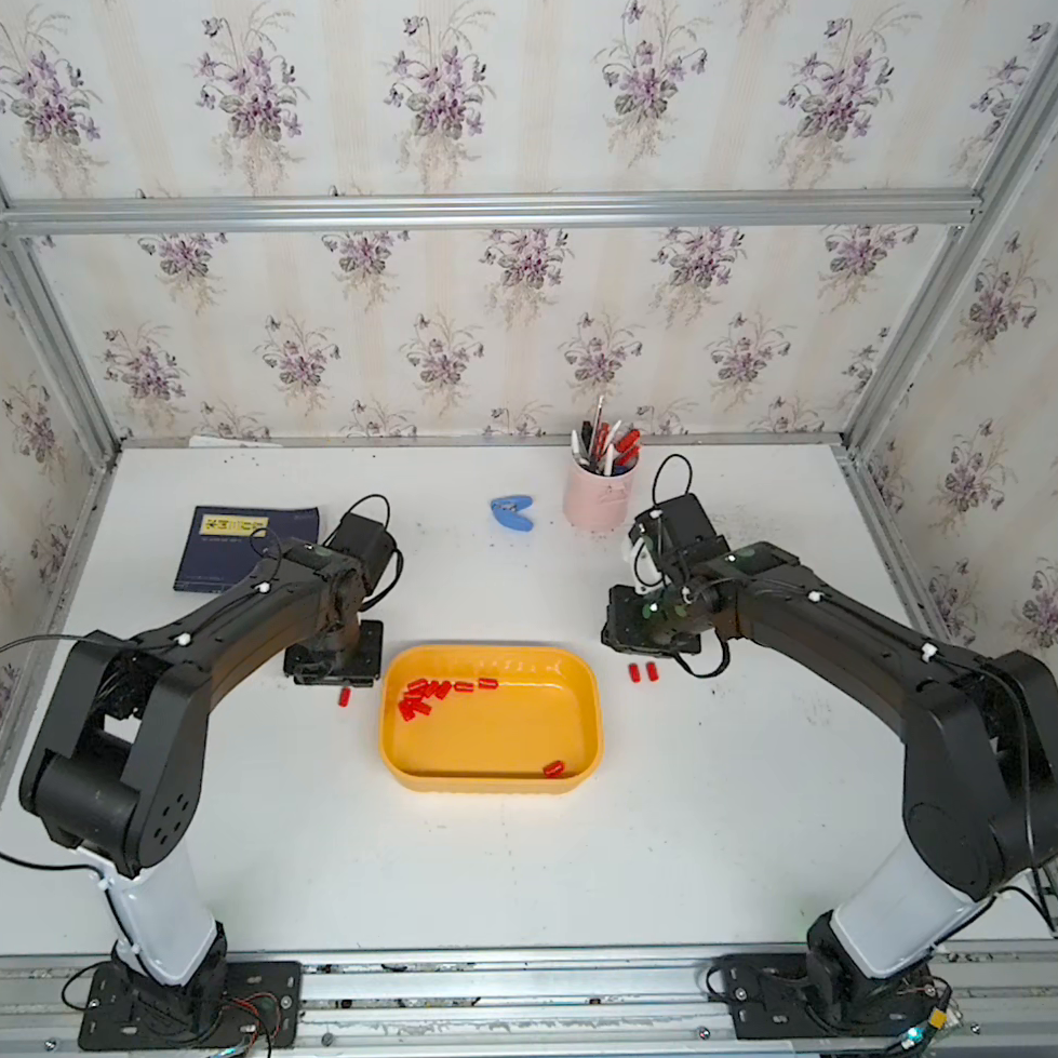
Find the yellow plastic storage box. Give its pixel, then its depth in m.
(456, 721), 0.932 m
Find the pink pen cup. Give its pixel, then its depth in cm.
(592, 503), 106.8 cm
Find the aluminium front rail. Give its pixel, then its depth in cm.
(1012, 1001), 75.8 cm
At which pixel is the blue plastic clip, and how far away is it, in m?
(508, 509), 1.124 m
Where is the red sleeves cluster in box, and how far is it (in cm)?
(414, 704), 94.5 cm
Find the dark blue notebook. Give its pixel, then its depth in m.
(226, 547), 1.078 m
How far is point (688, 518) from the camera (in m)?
0.742
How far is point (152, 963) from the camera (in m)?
0.606
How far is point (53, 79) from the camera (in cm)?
86.0
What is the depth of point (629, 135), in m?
0.931
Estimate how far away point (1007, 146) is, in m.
0.910
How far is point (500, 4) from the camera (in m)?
0.825
